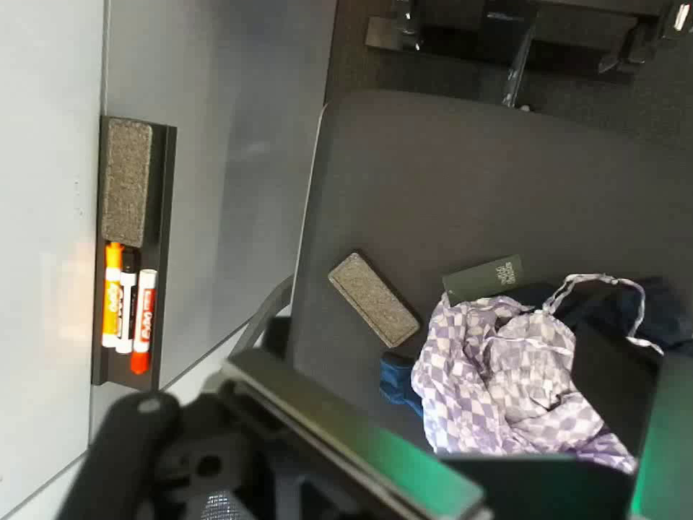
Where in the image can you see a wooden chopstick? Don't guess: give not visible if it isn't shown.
not visible
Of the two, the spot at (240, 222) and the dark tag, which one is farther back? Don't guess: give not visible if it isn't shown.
the spot at (240, 222)
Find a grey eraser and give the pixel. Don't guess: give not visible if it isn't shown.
(375, 297)
